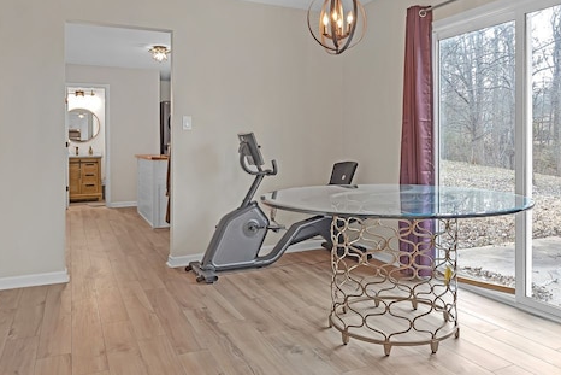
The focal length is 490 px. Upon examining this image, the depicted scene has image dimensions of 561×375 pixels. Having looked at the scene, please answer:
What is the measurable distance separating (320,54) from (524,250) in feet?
8.94

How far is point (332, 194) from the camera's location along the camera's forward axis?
9.28 ft

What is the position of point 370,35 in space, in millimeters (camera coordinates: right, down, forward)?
(839, -1419, 4474)

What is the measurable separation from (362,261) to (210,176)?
90.7 inches

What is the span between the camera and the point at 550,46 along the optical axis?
9.17 ft

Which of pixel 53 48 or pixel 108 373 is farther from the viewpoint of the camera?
pixel 53 48

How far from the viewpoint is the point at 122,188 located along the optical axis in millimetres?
8436

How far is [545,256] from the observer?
2.91 metres

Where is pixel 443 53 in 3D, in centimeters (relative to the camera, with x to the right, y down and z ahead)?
(127, -104, 369)

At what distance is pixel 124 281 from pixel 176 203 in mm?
798

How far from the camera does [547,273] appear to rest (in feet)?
9.51

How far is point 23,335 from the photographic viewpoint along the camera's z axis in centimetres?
288

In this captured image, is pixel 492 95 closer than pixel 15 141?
Yes

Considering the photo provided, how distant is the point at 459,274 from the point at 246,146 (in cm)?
193

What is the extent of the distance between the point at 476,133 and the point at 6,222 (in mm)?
3511

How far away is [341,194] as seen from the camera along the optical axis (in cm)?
282

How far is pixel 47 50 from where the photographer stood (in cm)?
385

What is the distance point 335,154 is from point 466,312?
2.33 m

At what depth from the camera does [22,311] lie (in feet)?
10.8

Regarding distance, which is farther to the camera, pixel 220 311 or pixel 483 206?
pixel 220 311

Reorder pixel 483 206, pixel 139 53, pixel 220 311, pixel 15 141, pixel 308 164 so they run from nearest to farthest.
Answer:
1. pixel 483 206
2. pixel 220 311
3. pixel 15 141
4. pixel 308 164
5. pixel 139 53

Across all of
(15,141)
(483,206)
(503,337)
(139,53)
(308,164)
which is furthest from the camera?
(139,53)

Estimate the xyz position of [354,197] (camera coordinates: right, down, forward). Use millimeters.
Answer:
(410, 52, 2691)
